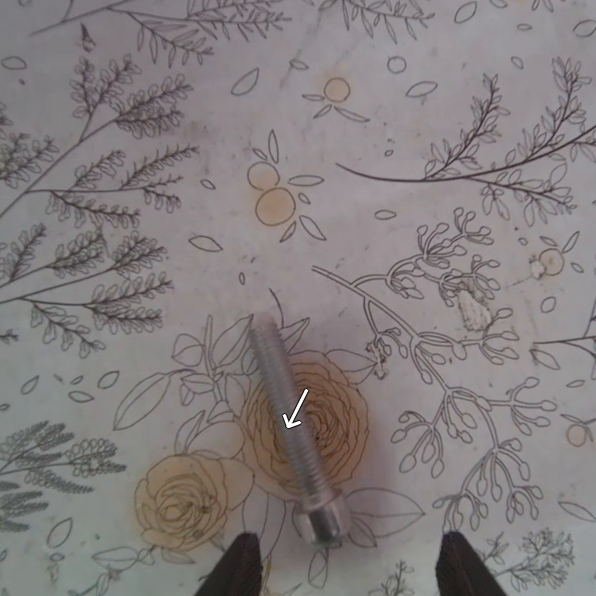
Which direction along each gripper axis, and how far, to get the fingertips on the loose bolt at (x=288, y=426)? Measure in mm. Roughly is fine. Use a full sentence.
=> Measured from the fingertips in the gripper frame, the loose bolt at (x=288, y=426) lies 17 millimetres left, 11 millimetres up and 31 millimetres forward.
